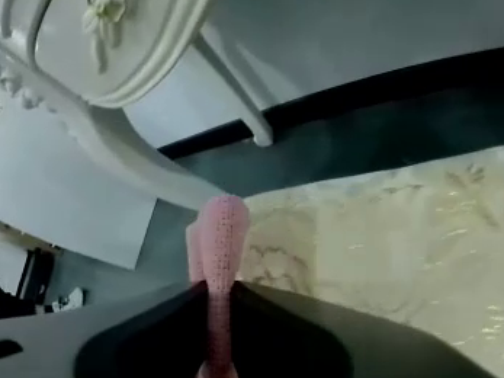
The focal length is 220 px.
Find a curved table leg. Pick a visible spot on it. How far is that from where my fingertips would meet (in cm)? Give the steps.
Where the fingertips would meet: at (211, 281), depth ~ 10.7 cm
Curved table leg: at (105, 134), depth ~ 26.0 cm
Forward = object depth - fingertip depth = 26.0 - 10.7 = 15.3 cm
Right of the fingertips ~ -14.7 cm
Down from the fingertips ~ -10.9 cm
Total distance = sqrt(forward**2 + right**2 + down**2) = sqrt(15.3**2 + (-14.7)**2 + (-10.9)**2) = 23.9 cm
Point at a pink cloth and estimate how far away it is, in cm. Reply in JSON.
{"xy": [228, 217], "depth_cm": 10.6}
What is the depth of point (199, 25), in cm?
12.1
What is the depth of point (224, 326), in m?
0.10
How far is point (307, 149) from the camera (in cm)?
67.5
